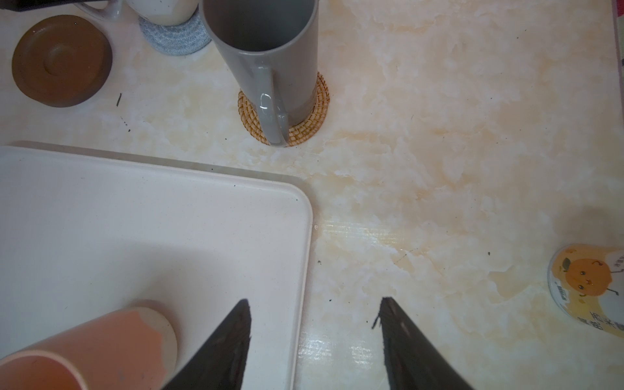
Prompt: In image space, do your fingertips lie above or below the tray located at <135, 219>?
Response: below

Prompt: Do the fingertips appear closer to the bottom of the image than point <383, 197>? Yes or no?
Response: yes

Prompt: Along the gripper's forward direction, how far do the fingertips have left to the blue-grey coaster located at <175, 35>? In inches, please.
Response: 10.3 inches

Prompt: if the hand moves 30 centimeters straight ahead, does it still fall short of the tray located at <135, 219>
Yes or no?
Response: no

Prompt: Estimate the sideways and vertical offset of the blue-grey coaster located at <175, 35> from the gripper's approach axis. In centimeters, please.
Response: left 16.9 centimeters and up 12.1 centimeters

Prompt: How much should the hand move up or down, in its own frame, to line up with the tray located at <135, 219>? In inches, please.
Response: down 2.1 inches

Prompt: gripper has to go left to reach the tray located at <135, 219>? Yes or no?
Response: yes

